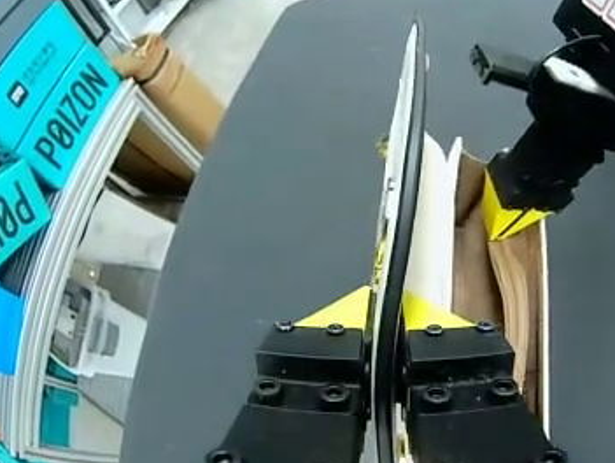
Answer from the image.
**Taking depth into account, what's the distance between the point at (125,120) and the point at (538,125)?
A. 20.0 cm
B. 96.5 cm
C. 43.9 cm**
B. 96.5 cm

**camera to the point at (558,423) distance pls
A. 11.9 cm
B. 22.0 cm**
B. 22.0 cm

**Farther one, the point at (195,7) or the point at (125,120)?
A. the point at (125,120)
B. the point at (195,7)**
B. the point at (195,7)

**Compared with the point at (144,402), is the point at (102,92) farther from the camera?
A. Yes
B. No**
A. Yes

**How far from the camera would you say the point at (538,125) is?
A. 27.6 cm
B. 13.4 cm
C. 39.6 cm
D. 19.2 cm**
B. 13.4 cm

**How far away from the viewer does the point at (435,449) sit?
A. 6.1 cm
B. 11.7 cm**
A. 6.1 cm

